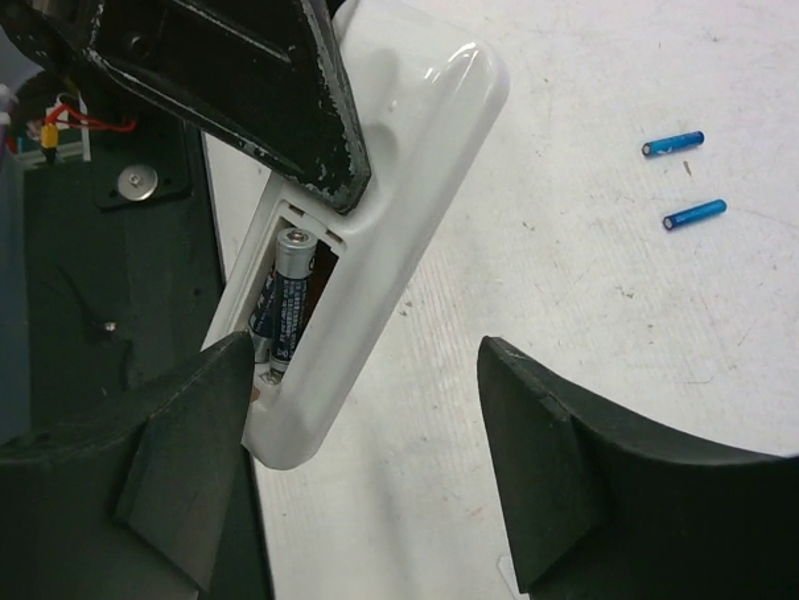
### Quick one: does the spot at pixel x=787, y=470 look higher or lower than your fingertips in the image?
Lower.

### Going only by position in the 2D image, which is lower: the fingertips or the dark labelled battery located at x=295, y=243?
The fingertips.

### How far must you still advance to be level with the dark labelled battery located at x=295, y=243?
0.9 cm.

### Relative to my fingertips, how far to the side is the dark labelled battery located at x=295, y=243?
Left 1.7 cm.

